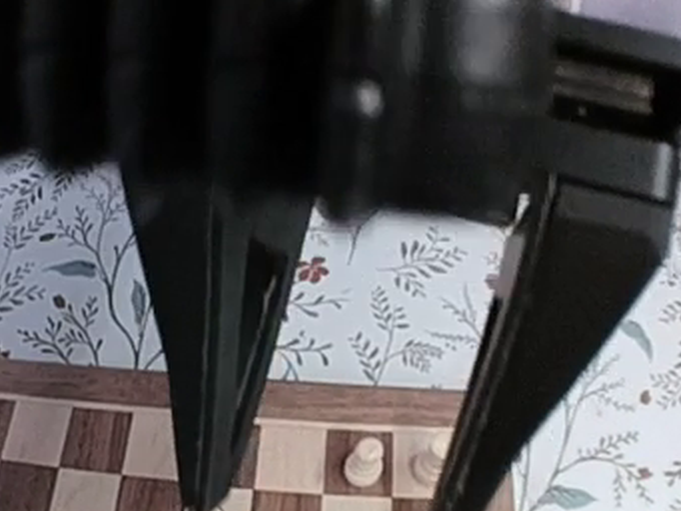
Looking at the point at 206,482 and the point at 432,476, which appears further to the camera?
the point at 432,476

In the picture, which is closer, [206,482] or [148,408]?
[206,482]

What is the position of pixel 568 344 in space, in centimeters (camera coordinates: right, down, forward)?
(3.4, 1.3, 9.6)

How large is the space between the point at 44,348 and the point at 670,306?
14.19 inches

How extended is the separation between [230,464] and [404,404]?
18.8 centimetres

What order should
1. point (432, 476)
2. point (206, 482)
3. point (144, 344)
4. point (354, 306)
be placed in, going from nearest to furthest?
point (206, 482)
point (432, 476)
point (144, 344)
point (354, 306)

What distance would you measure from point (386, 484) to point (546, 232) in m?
0.21

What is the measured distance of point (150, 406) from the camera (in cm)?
29.6

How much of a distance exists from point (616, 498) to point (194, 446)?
266 mm

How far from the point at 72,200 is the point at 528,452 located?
30.4 cm

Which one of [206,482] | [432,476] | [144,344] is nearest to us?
[206,482]

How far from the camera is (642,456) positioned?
0.32 metres

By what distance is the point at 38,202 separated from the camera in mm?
400

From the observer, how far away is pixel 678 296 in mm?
386

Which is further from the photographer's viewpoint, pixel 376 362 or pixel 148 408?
pixel 376 362

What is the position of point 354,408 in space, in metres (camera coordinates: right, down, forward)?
(0.007, 0.069, 0.303)

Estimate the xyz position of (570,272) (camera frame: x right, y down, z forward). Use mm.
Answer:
(33, 2, 94)

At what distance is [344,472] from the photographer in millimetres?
284

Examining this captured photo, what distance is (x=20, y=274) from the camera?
36.6cm

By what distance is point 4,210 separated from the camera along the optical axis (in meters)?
0.40

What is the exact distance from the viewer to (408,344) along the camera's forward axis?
35.5cm

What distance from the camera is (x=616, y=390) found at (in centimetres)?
34.4

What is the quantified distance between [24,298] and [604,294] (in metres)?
0.34
